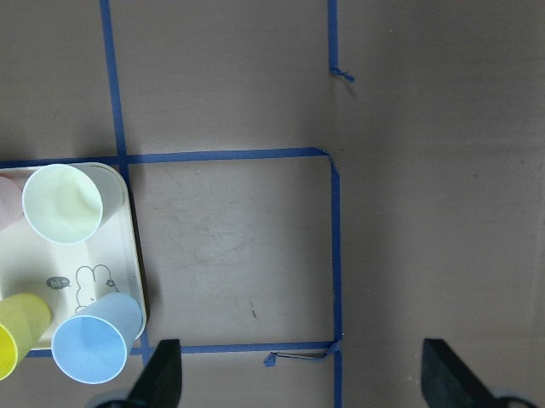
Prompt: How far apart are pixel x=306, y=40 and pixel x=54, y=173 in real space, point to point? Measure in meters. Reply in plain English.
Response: Best guess: 0.300 m.

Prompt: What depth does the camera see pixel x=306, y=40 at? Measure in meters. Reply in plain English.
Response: Roughly 0.423 m.

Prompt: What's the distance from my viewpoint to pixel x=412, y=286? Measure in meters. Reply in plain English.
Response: I'd say 0.477 m.

